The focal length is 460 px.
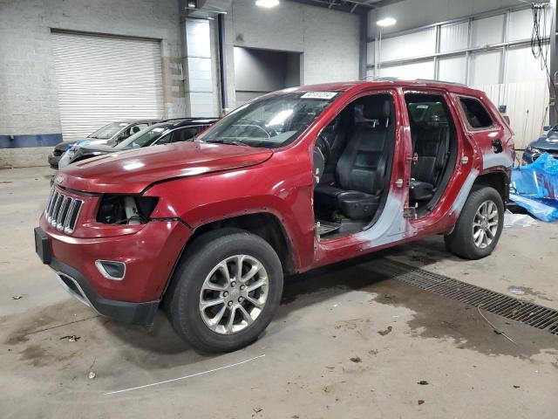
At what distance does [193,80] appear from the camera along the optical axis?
1546cm

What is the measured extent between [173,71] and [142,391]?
14651mm

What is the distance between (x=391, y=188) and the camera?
356 cm

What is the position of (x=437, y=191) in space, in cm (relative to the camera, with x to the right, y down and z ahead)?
(143, -16, 413)

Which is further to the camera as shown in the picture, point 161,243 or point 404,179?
point 404,179

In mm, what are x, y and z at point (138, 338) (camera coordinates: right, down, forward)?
(-932, 851, 3027)

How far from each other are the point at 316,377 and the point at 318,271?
5.67 feet

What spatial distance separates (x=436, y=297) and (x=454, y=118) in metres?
1.60

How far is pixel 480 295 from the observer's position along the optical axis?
3.65 m

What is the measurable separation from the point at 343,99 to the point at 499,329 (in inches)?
74.9

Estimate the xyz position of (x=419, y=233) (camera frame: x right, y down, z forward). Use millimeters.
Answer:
(1175, 200, 3816)

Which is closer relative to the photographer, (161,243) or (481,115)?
(161,243)

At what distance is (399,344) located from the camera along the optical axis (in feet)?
9.43

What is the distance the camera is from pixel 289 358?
8.98ft

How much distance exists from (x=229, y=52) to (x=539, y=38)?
10.2 meters

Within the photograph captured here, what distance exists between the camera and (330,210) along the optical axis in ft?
13.1

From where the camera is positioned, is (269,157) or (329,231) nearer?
(269,157)

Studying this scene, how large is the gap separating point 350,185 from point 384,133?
1.80 ft

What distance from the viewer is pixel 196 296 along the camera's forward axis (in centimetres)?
256

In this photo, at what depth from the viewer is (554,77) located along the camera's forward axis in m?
13.6

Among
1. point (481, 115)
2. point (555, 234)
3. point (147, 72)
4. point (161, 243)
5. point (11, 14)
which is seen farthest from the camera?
point (147, 72)

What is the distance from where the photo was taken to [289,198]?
2834 millimetres

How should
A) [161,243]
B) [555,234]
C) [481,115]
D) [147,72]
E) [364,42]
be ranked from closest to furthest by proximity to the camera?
[161,243] → [481,115] → [555,234] → [147,72] → [364,42]
